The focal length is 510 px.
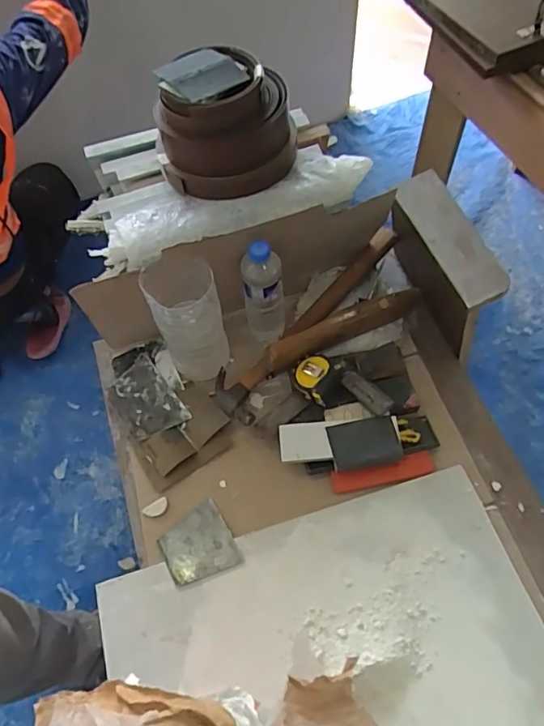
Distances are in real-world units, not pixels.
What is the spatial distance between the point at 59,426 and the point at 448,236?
114.1 centimetres

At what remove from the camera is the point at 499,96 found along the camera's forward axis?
3.511 ft

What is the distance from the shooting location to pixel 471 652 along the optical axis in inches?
26.31

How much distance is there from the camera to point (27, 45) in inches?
38.34

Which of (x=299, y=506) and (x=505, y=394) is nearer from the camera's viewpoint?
(x=299, y=506)

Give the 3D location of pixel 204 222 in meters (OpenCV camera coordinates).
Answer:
(-0.095, -0.197, 0.719)

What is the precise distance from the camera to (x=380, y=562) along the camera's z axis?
2.380 feet

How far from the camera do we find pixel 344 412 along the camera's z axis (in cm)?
80.0

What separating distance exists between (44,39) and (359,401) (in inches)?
36.43

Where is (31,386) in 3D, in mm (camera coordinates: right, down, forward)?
(-701, 67, 1490)

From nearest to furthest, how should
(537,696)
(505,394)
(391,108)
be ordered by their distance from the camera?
(537,696), (505,394), (391,108)

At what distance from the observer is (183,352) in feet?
2.612

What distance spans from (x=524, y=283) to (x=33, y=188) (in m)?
1.464

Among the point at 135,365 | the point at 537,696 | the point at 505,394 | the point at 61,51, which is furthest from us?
the point at 505,394

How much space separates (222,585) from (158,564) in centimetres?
9.9

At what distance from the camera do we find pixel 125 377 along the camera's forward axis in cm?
88.6

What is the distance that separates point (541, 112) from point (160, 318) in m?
0.871

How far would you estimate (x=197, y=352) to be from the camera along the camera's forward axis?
0.796 meters

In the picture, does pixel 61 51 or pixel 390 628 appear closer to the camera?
pixel 390 628

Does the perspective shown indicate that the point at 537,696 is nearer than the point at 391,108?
Yes

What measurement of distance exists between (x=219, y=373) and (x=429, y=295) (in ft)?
1.371

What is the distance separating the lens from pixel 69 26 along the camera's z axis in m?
1.032

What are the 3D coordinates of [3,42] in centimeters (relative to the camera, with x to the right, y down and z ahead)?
(-51.2, -61.0, 97.5)
